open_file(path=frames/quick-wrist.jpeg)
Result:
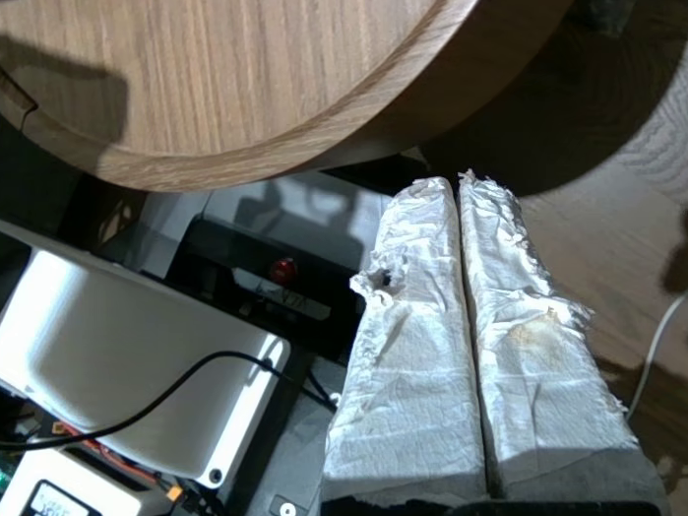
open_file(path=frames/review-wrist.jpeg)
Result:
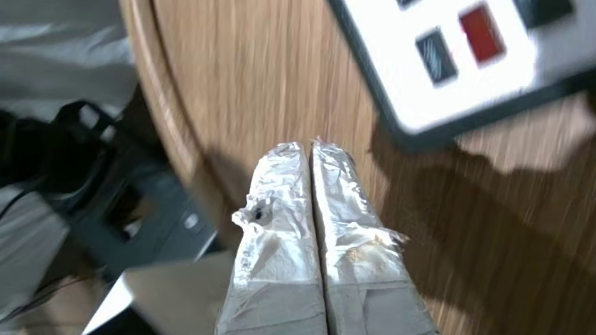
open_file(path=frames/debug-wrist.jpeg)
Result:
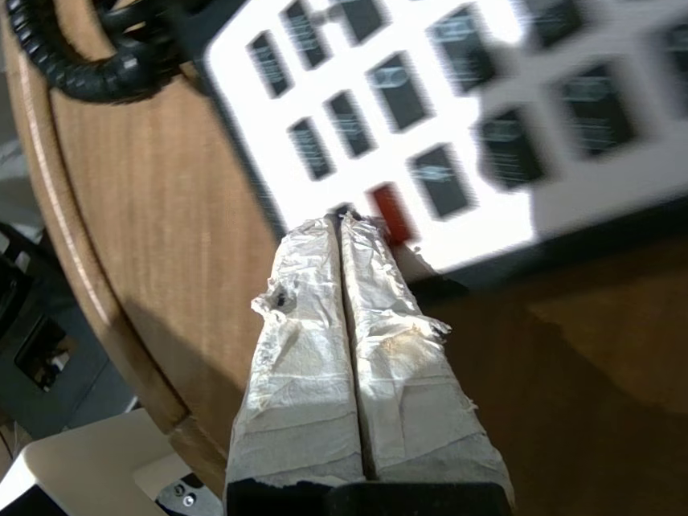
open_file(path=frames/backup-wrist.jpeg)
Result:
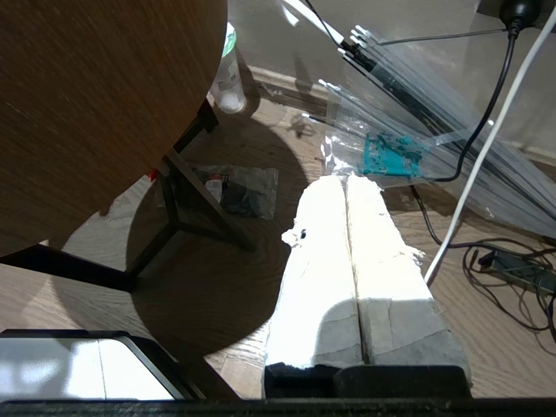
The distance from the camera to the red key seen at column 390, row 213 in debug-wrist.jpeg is 12 centimetres.
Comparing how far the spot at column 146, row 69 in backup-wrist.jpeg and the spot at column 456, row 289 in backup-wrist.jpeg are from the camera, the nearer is the spot at column 146, row 69 in backup-wrist.jpeg.
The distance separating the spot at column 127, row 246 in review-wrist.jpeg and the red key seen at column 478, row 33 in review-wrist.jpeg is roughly 47 centimetres.
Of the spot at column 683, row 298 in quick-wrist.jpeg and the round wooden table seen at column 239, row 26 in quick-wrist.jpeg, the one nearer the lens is the round wooden table seen at column 239, row 26 in quick-wrist.jpeg.
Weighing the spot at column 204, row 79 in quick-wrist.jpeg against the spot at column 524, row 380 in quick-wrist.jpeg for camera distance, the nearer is the spot at column 524, row 380 in quick-wrist.jpeg.
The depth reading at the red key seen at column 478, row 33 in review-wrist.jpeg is 11 centimetres.
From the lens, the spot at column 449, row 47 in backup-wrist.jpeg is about 50 centimetres away.
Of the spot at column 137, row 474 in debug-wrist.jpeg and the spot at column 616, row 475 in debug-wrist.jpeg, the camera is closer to the spot at column 616, row 475 in debug-wrist.jpeg.
